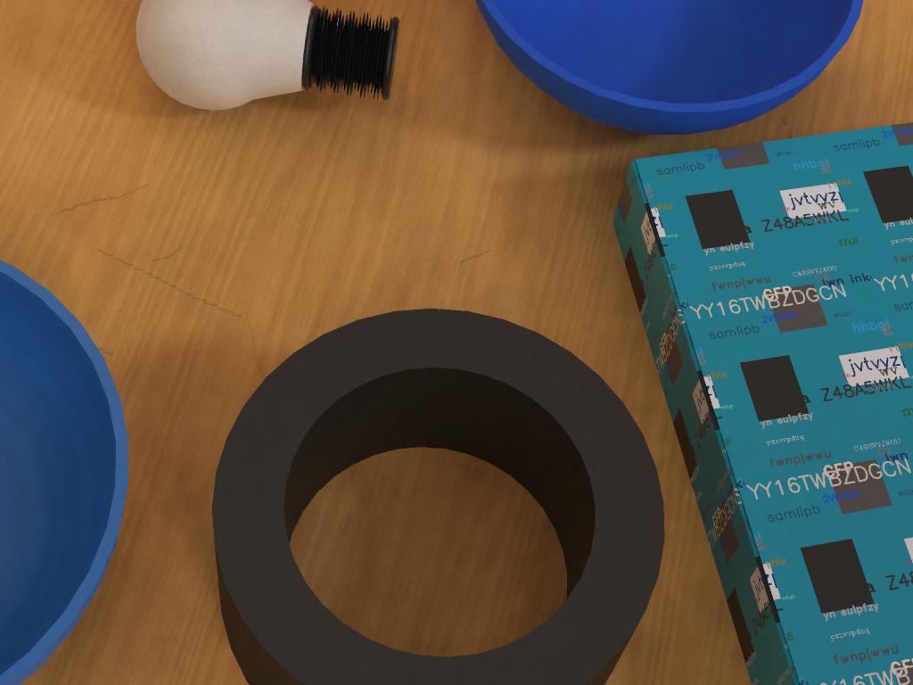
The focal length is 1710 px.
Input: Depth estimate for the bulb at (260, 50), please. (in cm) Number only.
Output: 49.3
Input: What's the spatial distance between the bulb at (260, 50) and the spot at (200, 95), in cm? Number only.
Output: 2.3
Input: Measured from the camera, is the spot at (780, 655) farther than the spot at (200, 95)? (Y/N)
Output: N
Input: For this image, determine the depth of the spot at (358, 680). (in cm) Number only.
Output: 39.3
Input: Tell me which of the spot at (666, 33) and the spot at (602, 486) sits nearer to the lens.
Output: spot at (602, 486)
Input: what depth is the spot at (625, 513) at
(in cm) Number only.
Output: 41.8
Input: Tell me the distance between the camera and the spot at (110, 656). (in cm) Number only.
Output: 43.9
